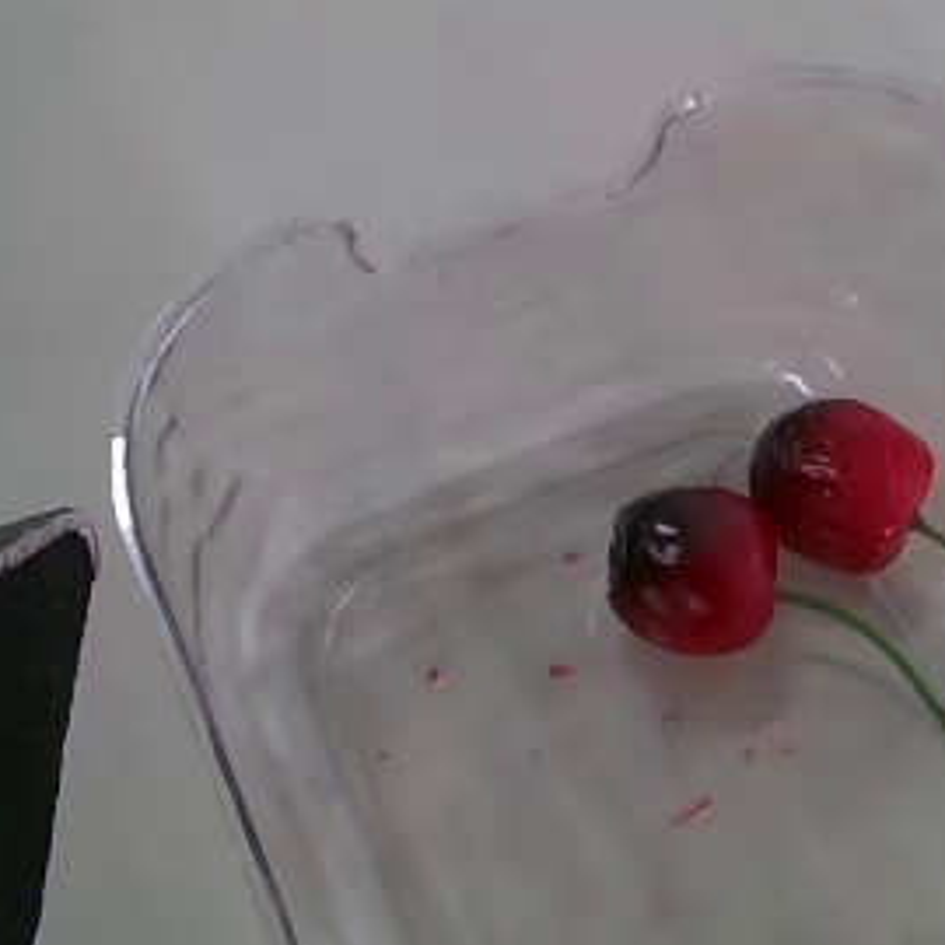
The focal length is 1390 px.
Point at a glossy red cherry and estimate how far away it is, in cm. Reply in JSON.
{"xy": [691, 547], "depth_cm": 23.7}
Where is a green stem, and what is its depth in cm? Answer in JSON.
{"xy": [824, 607], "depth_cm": 25.1}
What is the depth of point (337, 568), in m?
0.259
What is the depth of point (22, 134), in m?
0.309
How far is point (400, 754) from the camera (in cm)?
24.1
